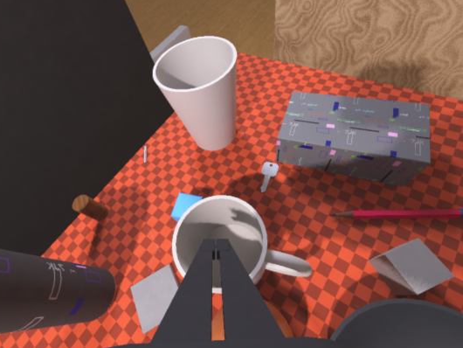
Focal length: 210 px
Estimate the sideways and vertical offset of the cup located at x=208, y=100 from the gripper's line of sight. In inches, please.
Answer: 0.3in left, 4.9in up
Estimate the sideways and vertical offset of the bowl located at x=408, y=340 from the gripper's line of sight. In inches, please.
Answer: 6.0in right, 3.0in down
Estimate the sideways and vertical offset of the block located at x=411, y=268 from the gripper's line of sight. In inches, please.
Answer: 6.1in right, 0.8in down
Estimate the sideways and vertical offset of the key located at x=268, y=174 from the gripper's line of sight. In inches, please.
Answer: 2.6in right, 1.9in up
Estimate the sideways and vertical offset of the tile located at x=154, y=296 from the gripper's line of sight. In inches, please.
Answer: 2.5in left, 3.0in down
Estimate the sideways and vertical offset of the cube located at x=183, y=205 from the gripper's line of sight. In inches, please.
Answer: 1.4in left, 0.6in up
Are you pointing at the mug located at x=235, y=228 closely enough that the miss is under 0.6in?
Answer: nope
